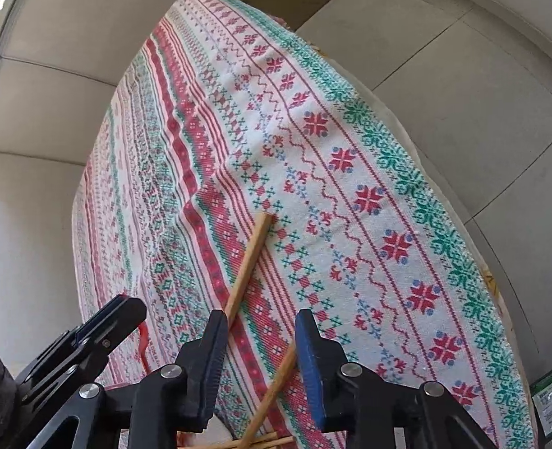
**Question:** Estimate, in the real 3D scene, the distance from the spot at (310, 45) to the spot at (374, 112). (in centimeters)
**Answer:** 8.8cm

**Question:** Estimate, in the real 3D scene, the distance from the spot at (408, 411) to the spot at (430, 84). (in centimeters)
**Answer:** 52.8cm

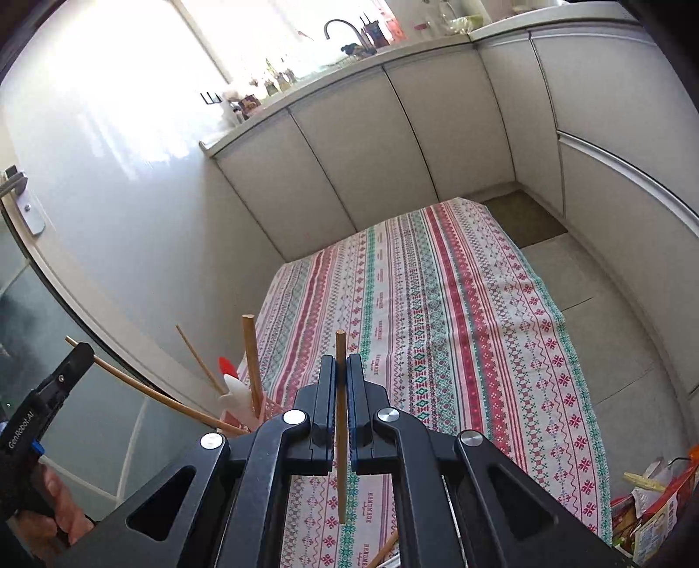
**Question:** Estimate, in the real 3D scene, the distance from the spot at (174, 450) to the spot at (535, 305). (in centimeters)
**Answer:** 73.1cm

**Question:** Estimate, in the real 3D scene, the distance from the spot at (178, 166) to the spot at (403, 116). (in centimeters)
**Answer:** 88.2cm

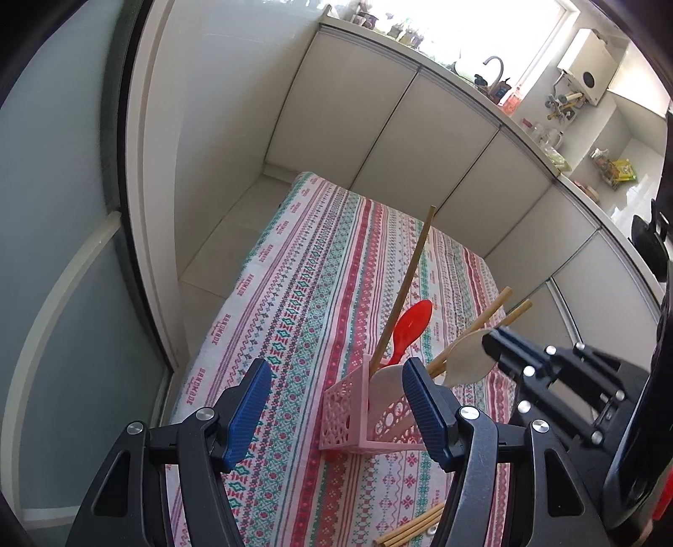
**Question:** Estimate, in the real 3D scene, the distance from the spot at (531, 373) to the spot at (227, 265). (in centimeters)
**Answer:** 76.5cm

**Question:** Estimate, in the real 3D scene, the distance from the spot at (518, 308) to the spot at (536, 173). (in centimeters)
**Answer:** 113.8cm

